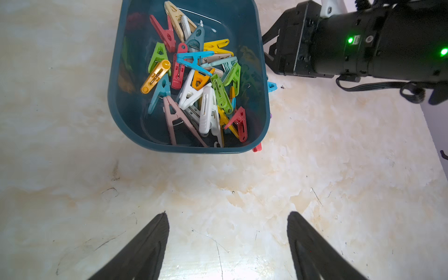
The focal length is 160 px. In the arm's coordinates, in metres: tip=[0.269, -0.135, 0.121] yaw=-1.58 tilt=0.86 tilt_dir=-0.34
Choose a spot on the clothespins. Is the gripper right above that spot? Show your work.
Clothespins: pixel (194, 80)
Spot straight below the gripper: (193, 208)
Offset right in the picture ≈ -0.014 m
Offset up in the picture ≈ 0.148 m
Picture right, in the arm's axes = (cos(yaw), sin(yaw)) = (cos(-1.58), sin(-1.58)) = (-0.009, -1.000)
Picture up, in the arm's axes = (-sin(yaw), cos(yaw)) = (1.000, -0.009)
Move = offset right * picture right + offset up * picture up = -0.014 * (-0.009, -1.000) + 0.148 * (1.000, -0.009) = (0.148, 0.013) m
Goal = tip + move = (0.269, -0.135) + (0.148, 0.013) = (0.417, -0.122) m
Distance to move = sqrt(0.148^2 + 0.013^2) = 0.149 m
Lined up (within 0.02 m)? 0.149 >= 0.02, so no
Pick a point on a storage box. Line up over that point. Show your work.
Storage box: pixel (113, 97)
Spot straight below the gripper: (193, 208)
Offset right in the picture ≈ -0.084 m
Offset up in the picture ≈ 0.086 m
Picture right, in the arm's axes = (cos(yaw), sin(yaw)) = (cos(-1.58), sin(-1.58)) = (-0.009, -1.000)
Picture up, in the arm's axes = (-sin(yaw), cos(yaw)) = (1.000, -0.009)
Move = offset right * picture right + offset up * picture up = -0.084 * (-0.009, -1.000) + 0.086 * (1.000, -0.009) = (0.087, 0.083) m
Goal = tip + move = (0.269, -0.135) + (0.087, 0.083) = (0.356, -0.052) m
Distance to move = sqrt(0.087^2 + 0.083^2) = 0.120 m
Lined up already (within 0.02 m)? 0.120 >= 0.02, so no
